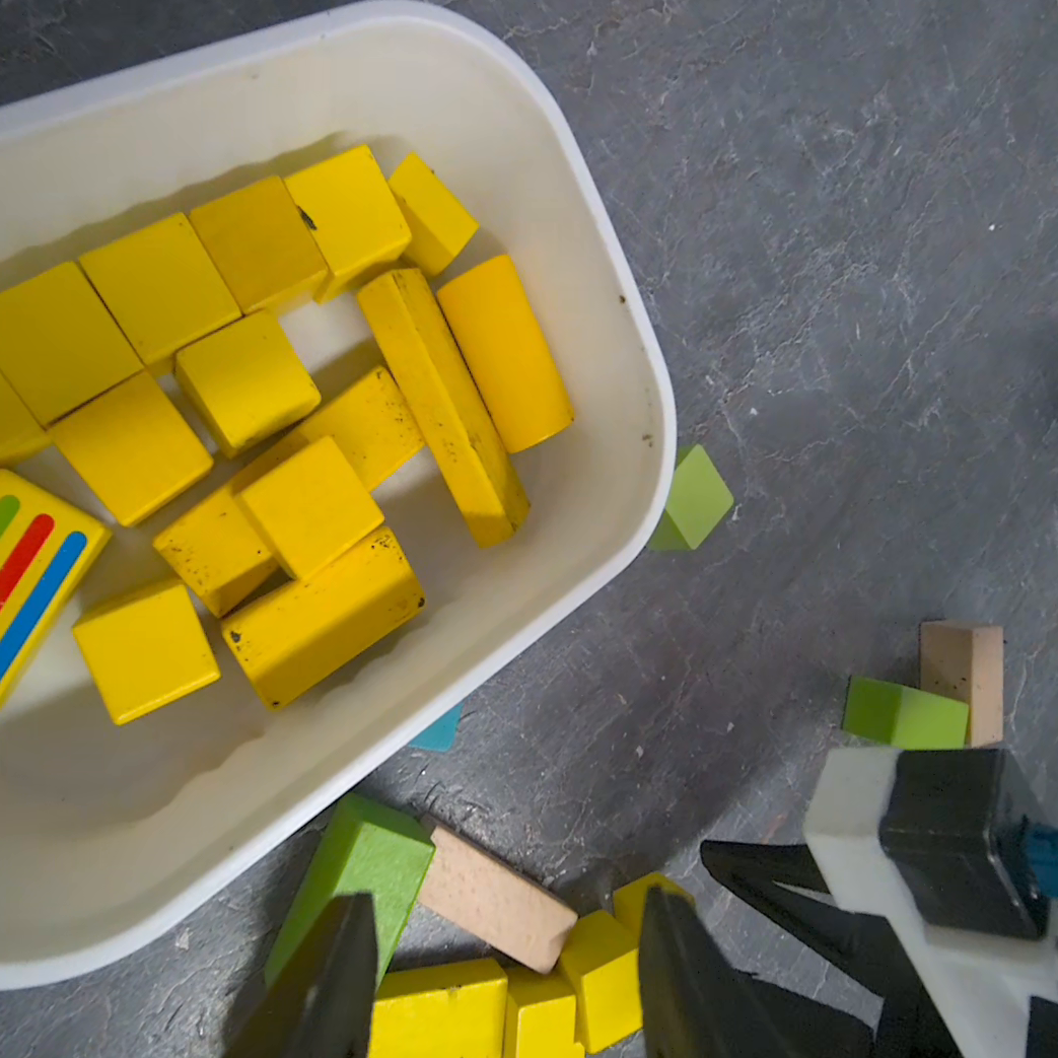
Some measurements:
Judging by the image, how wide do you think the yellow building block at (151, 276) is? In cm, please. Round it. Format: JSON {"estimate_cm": 3}
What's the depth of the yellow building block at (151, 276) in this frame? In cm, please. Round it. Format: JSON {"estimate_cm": 19}
